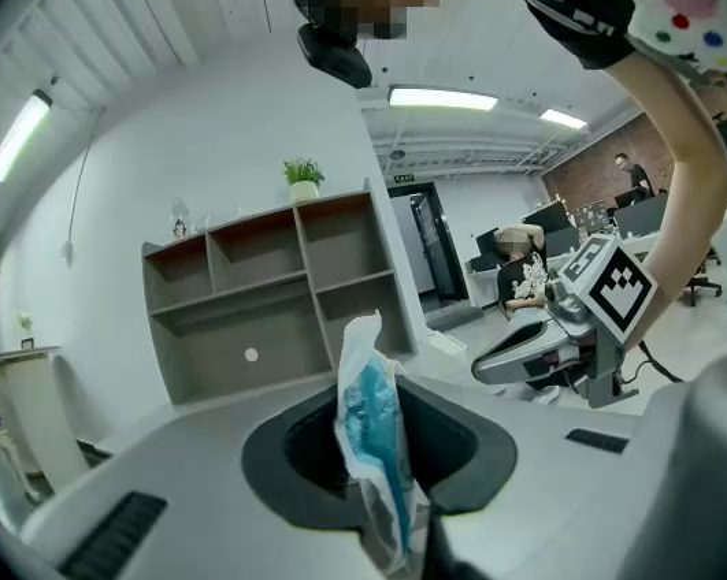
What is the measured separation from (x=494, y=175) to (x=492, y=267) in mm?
2335

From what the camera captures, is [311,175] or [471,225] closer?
[311,175]

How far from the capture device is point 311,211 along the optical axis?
2.197 ft

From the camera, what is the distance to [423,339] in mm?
757

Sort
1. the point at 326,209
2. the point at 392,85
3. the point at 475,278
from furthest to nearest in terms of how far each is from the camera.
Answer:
1. the point at 475,278
2. the point at 392,85
3. the point at 326,209

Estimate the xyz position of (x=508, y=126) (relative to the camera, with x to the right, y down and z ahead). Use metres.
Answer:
(2.200, -2.513, 2.182)

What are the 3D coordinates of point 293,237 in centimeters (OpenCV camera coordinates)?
(-25.8, -19.1, 72.9)

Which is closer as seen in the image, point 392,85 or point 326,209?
point 326,209

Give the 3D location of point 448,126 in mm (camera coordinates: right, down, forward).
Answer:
(1117, -2212, 2172)

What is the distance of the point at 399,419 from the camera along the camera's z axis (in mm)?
88

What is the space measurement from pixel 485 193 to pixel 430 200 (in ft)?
3.871

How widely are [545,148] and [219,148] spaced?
512.4cm

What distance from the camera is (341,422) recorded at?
0.275 ft

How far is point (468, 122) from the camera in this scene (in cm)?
211.0

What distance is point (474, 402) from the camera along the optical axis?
69 millimetres

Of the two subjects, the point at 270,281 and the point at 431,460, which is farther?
the point at 270,281

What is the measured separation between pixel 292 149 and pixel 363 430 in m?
0.973

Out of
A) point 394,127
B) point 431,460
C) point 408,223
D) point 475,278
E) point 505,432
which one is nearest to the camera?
point 505,432

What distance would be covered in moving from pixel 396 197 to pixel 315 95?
3049 mm

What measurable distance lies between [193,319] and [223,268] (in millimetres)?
246

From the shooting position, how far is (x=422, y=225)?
12.618ft

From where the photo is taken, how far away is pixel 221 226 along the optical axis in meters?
0.592

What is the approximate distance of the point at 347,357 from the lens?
0.097 meters
